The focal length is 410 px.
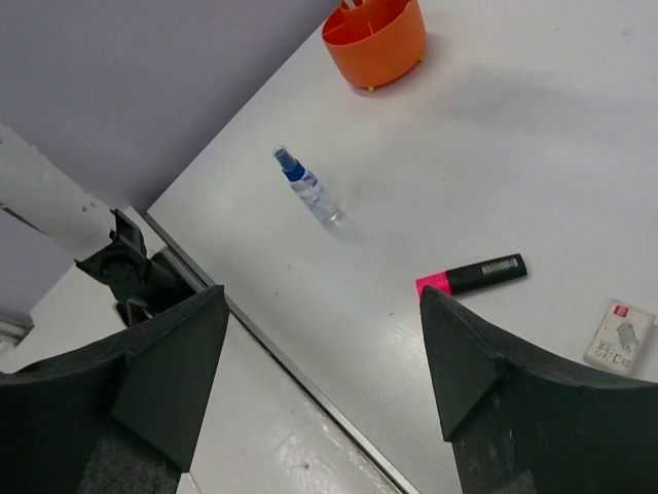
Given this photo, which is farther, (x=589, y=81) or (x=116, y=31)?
(x=116, y=31)

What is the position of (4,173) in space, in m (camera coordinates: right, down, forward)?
(-0.316, -0.067, 0.377)

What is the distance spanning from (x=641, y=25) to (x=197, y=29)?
694 millimetres

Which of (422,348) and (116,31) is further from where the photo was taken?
(116,31)

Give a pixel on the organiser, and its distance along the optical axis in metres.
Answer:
[374, 41], 0.553 metres

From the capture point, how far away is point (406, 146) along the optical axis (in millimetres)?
544

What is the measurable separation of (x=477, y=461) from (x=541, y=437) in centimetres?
3.3

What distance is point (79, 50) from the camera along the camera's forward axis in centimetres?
64.6

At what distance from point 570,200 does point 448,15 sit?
0.42 m

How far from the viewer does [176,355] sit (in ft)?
0.34

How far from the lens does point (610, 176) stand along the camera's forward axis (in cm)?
39.6

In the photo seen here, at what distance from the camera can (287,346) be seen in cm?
46.5

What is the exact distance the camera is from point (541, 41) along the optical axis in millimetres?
534

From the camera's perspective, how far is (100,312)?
0.66m

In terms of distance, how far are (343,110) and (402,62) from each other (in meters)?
0.12

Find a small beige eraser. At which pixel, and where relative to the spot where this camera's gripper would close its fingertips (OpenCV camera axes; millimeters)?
[620, 334], offset (225, 51, 160)

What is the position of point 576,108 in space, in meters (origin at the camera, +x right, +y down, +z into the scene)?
(0.271, -0.154, 0.455)

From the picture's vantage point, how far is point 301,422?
40.5 centimetres

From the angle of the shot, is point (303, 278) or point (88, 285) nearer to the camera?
point (303, 278)

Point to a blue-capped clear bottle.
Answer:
(308, 190)

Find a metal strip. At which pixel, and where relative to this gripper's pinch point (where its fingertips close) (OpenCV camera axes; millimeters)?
(308,386), offset (-25, 131, 276)

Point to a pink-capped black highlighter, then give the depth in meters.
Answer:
(472, 276), 0.391 meters
